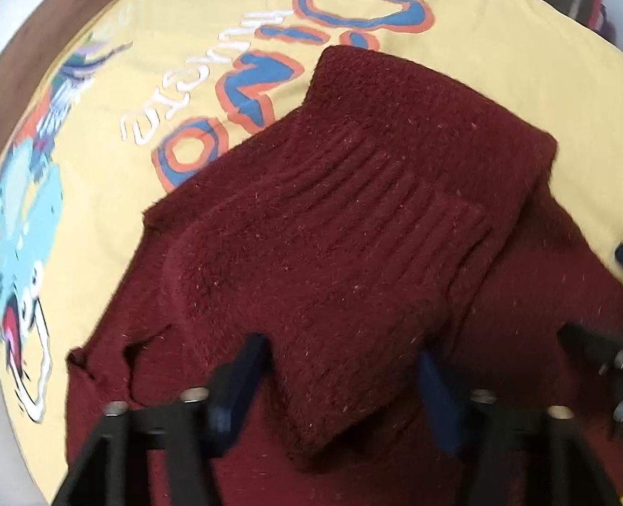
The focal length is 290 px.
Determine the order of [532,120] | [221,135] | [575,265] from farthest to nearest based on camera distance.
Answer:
[221,135], [532,120], [575,265]

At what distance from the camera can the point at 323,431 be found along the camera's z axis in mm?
89

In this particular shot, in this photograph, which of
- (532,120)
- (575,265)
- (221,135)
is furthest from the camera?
(221,135)

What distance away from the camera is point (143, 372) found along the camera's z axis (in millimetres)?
156

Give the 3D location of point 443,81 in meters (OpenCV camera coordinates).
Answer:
(0.066, -0.090, 0.119)

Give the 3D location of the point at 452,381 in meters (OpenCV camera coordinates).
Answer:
(0.039, 0.037, 0.069)

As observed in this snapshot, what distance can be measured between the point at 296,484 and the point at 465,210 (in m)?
0.147

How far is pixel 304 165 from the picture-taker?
141 mm

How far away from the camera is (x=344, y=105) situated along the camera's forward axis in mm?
148

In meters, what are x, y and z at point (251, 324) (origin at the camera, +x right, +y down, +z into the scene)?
(-0.025, 0.029, 0.113)

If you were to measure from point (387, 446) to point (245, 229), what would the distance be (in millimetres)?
114

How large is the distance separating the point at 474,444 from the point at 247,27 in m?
0.424

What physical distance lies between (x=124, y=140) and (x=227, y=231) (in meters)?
0.266

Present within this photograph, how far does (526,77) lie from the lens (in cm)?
14.9

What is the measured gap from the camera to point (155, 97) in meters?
0.283

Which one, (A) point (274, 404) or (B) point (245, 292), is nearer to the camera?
(A) point (274, 404)

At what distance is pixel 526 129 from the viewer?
4.09 inches

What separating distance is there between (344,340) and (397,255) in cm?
4.0

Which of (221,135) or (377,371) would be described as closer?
(377,371)

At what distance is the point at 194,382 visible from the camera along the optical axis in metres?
0.141

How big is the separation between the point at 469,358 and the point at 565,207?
115mm

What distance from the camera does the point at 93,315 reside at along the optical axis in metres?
0.207

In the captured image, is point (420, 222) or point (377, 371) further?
point (420, 222)
